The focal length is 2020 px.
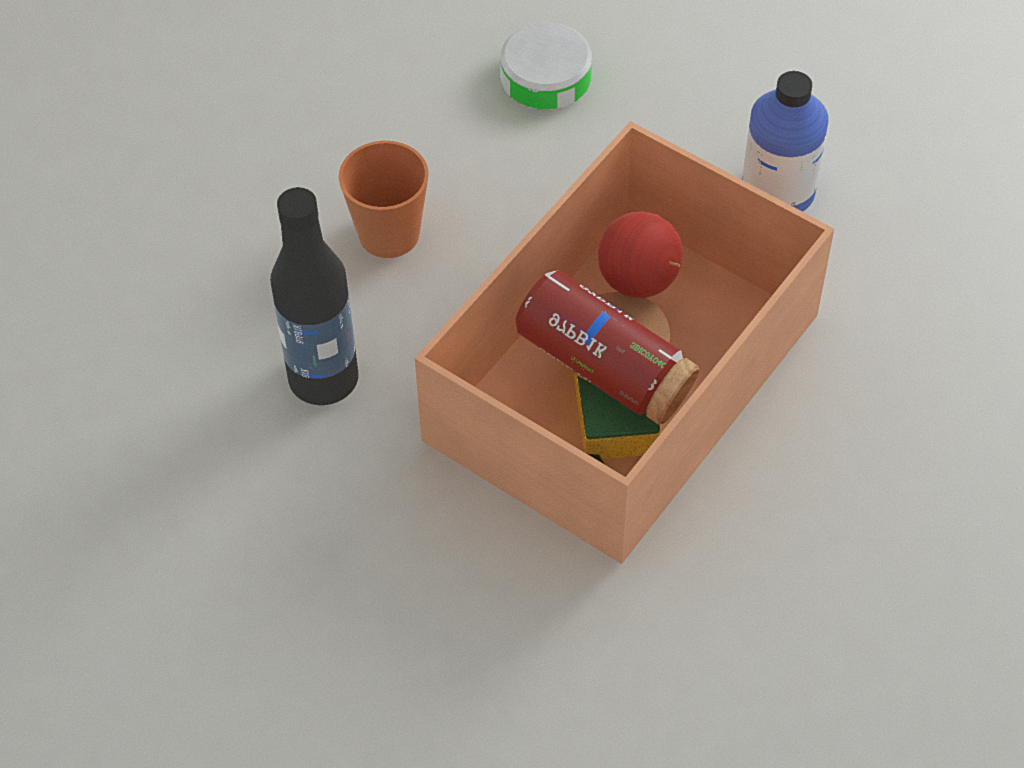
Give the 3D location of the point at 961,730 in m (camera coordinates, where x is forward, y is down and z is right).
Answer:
(1.525, 0.261, 0.339)

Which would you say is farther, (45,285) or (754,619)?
(45,285)

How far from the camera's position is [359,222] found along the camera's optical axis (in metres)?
1.742

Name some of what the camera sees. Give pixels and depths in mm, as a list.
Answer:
- bottle (312,306): 1580 mm
- jar (606,346): 1589 mm

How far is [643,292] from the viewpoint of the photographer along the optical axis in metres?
1.662

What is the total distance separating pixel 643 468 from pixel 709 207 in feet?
0.979

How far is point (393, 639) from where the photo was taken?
1572 mm

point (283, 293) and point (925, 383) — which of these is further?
point (925, 383)

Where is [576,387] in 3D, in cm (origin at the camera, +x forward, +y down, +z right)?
(168.4, 0.3, 5.4)

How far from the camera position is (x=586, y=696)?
1.543 m

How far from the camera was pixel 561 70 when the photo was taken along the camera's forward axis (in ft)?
6.094

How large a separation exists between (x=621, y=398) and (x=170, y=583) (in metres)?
0.386

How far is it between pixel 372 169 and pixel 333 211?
2.63 inches

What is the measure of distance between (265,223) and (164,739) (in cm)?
49.8

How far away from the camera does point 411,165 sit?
175.6cm

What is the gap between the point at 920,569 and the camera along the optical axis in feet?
5.257

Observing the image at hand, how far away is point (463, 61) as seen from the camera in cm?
191.2

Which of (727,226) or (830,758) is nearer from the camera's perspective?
(830,758)
